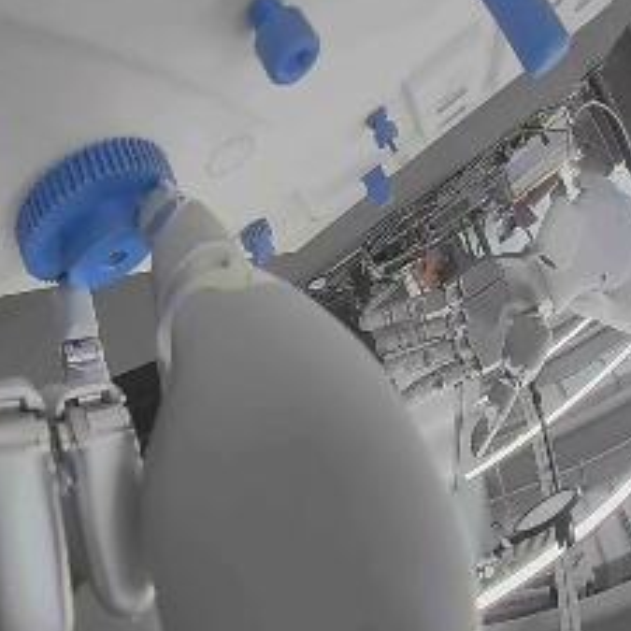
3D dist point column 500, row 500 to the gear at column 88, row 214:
516.0 cm.
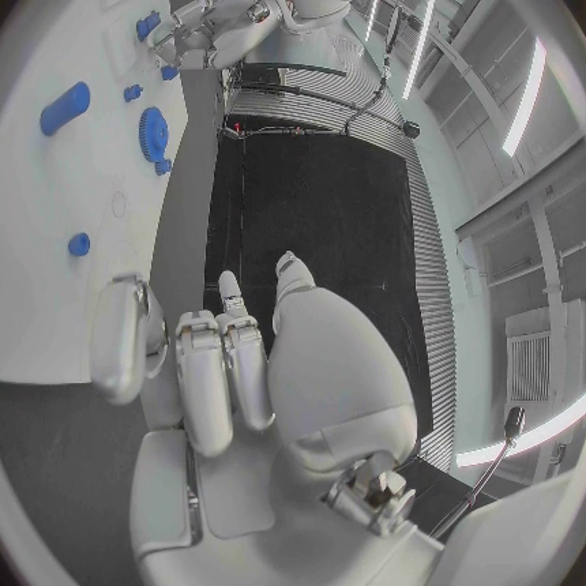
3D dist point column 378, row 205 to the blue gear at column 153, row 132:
121.1 cm.
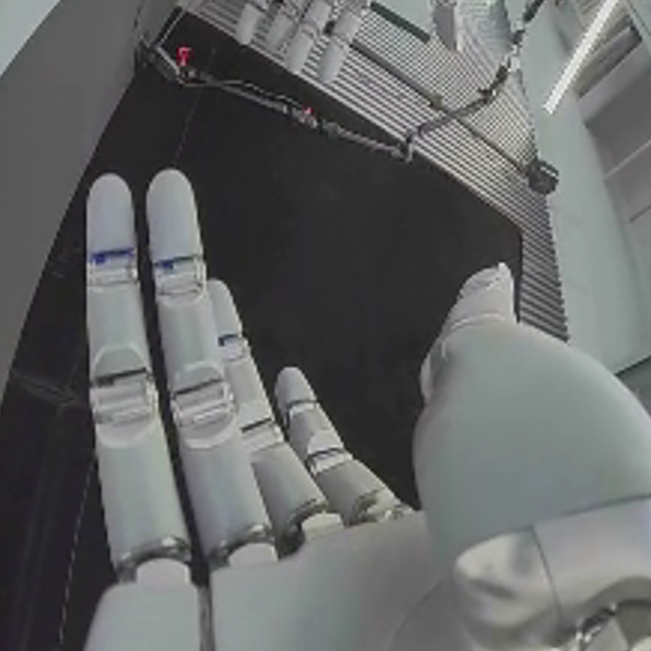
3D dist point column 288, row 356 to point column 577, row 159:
248.4 cm.
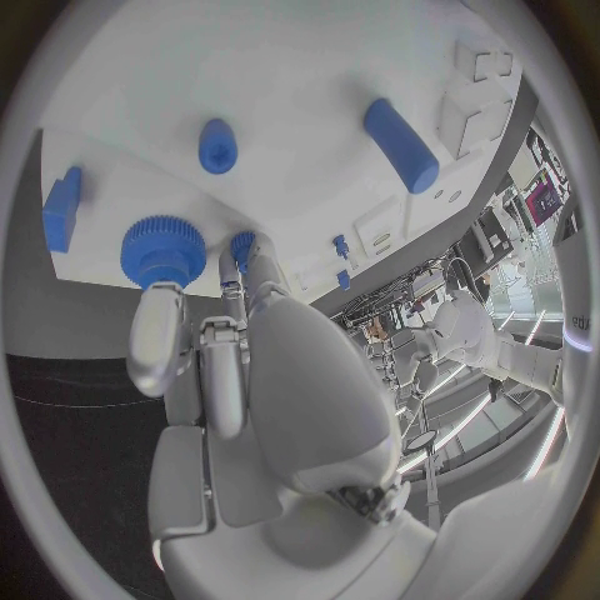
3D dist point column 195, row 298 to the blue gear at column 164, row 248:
9.2 cm.
